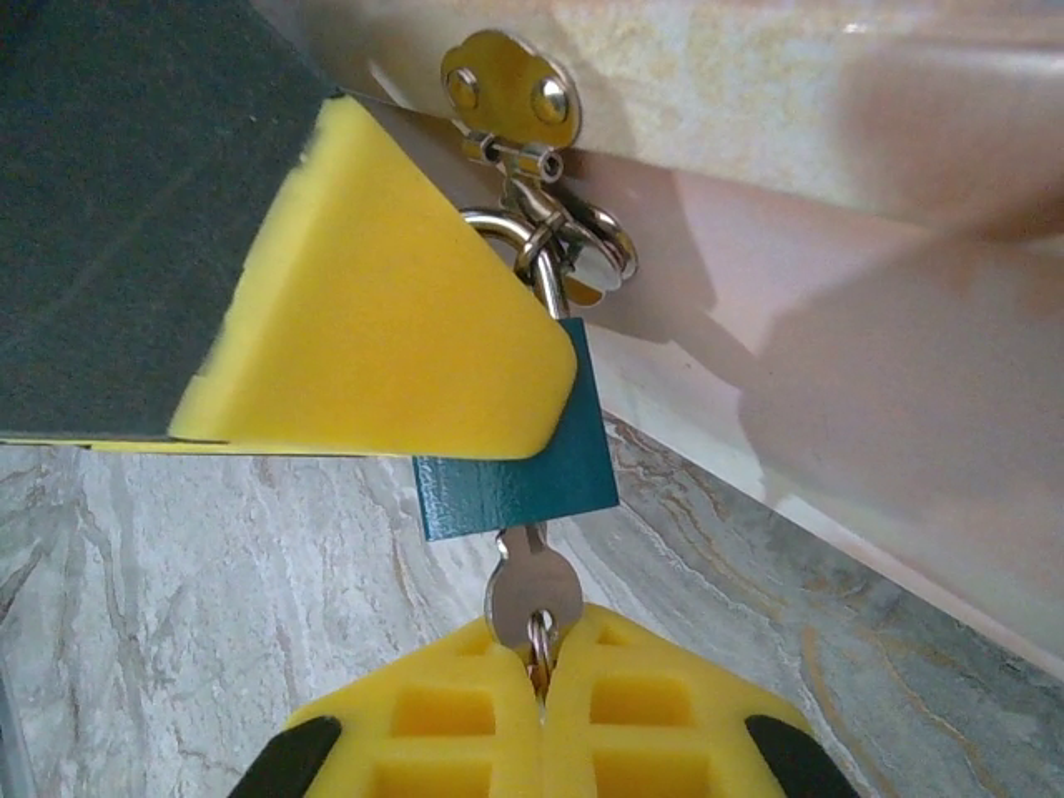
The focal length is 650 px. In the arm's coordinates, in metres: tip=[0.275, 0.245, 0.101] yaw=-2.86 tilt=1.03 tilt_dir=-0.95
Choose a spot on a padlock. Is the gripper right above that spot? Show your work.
Padlock: at (467, 497)
Spot straight below the gripper: (711, 684)
Gap right in the image ≈ 0.003 m
Gap up in the image ≈ 0.015 m
Image right, in the arm's axes = (cos(yaw), sin(yaw)) = (cos(-2.86), sin(-2.86)) = (-0.961, -0.278)
Image up, in the arm's axes = (-sin(yaw), cos(yaw)) = (0.278, -0.961)
Move = gap right * image right + gap up * image up = 0.003 * (-0.961, -0.278) + 0.015 * (0.278, -0.961) = (0.001, -0.015) m
Target = tip + move = (0.275, 0.245) + (0.001, -0.015) = (0.276, 0.230) m
Distance to move = sqrt(0.001^2 + (-0.015)^2) = 0.015 m
Lined up (within 0.02 m)? 0.015 < 0.02, so yes
